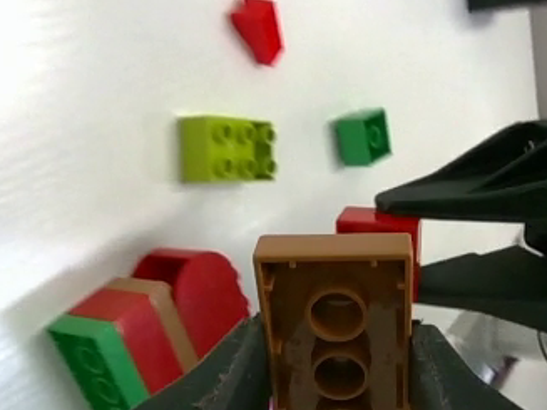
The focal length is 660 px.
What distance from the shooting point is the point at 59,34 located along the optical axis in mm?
280

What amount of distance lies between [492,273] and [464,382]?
7.14 inches

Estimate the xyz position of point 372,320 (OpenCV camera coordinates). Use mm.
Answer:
(21, 24, 135)

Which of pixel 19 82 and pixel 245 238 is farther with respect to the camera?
pixel 245 238

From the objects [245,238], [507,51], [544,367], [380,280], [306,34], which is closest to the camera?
[380,280]

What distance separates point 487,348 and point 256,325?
0.520 metres

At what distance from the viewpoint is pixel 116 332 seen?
0.262 meters

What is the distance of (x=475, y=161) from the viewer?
27.8 cm

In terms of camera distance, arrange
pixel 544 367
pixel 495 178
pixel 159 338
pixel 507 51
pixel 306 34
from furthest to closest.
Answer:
pixel 544 367 → pixel 507 51 → pixel 306 34 → pixel 159 338 → pixel 495 178

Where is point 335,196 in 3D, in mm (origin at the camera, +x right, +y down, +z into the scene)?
(41, -5, 431)

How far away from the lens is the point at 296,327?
139mm

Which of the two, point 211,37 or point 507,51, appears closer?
point 211,37

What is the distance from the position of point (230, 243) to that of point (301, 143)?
0.086 metres

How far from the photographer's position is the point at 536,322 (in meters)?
0.250

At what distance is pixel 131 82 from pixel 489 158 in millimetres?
161

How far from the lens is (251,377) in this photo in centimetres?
11.6

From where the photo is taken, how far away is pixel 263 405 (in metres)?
0.127

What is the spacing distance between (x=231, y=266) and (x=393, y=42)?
0.258 meters

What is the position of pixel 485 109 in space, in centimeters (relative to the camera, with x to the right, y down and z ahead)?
(21.1, -9.5, 63.7)

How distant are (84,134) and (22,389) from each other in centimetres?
10.5

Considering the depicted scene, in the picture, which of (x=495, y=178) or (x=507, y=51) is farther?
(x=507, y=51)

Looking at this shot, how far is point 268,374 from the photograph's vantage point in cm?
13.7

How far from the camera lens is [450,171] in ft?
0.902
